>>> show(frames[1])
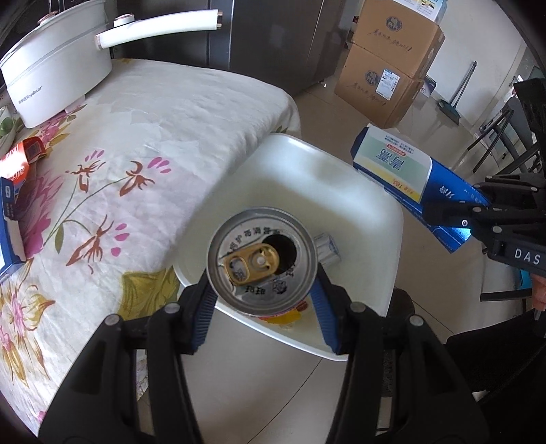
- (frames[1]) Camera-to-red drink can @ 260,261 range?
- 84 mm.
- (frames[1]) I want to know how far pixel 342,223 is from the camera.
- 333 mm.
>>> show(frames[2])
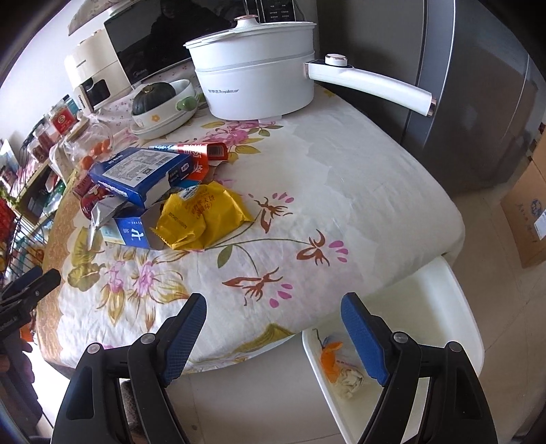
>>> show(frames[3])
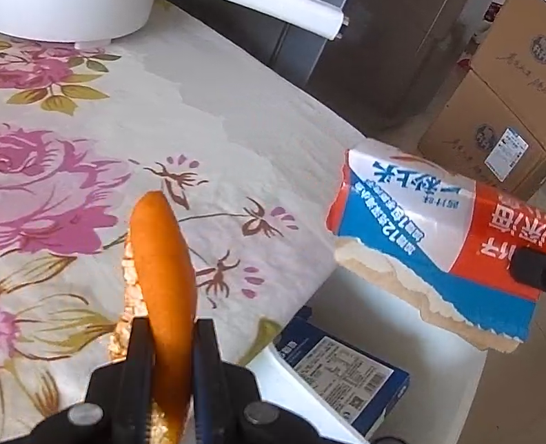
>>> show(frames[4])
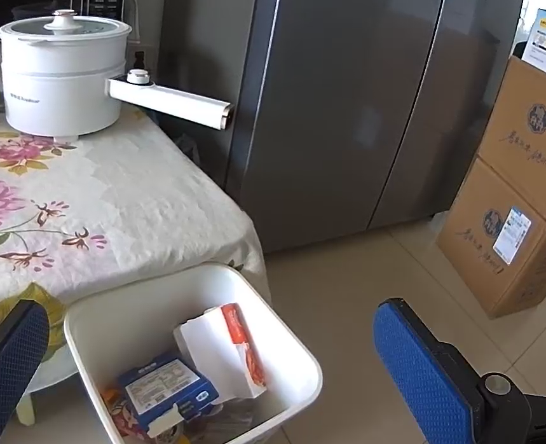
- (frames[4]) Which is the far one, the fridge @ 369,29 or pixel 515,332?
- Pixel 515,332.
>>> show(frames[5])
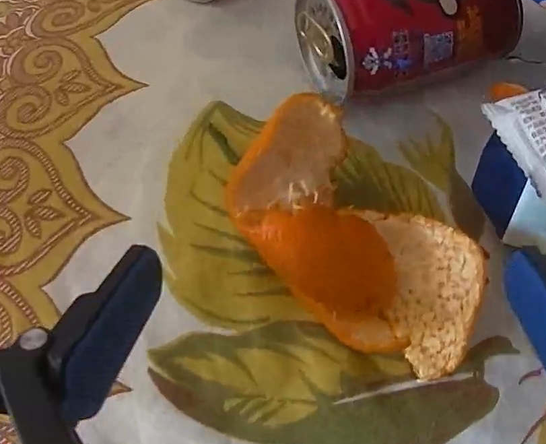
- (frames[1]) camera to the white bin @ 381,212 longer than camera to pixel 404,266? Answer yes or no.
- No.
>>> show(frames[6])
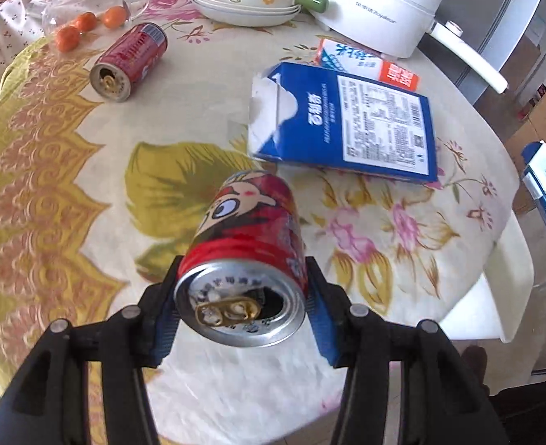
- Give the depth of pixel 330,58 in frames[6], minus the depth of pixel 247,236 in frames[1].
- 136 mm.
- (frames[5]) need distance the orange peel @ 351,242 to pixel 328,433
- 63 mm.
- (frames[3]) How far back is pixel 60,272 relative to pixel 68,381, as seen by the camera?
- 36 mm.
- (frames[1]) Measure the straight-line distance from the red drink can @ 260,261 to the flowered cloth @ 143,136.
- 180 mm.
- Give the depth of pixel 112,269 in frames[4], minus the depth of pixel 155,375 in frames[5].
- 252 mm.
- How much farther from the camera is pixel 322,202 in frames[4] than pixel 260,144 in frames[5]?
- 743 mm.
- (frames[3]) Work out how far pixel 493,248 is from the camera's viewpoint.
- 199 mm.
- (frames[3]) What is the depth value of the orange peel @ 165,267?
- 111 mm.
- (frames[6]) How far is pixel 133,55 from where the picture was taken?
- 165 mm.
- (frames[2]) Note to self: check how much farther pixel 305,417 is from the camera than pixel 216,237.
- 130 mm.
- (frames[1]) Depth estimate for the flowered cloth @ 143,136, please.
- 176 mm.
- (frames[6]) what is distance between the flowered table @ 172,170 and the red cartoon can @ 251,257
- 129 mm.
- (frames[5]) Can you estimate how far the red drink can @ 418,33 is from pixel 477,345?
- 111 mm.
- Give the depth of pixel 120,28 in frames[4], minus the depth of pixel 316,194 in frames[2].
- 322 mm.
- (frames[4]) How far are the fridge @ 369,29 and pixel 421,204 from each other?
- 620 mm.
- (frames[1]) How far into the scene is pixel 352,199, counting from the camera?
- 289 mm.
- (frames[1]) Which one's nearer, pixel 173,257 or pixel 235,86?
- Pixel 173,257.
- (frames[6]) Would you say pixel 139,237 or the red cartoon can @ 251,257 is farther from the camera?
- Pixel 139,237.
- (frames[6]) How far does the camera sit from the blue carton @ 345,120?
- 185 mm.
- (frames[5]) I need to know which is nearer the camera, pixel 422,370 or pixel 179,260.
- Pixel 422,370.
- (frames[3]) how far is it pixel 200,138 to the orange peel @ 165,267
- 258 mm.
